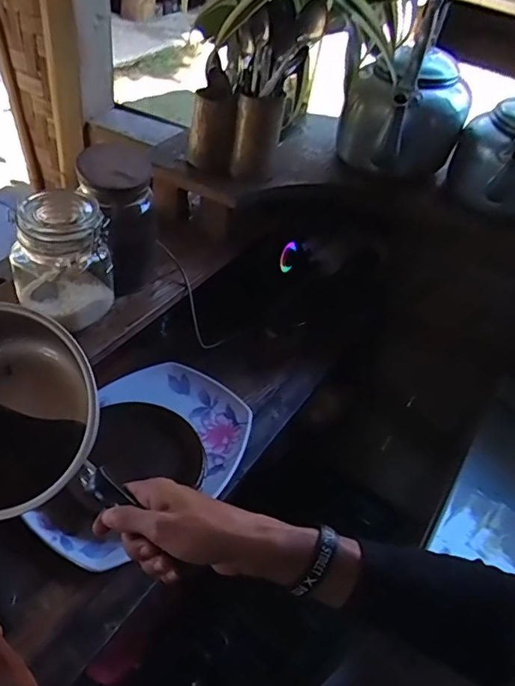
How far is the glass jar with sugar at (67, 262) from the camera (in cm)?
64.4
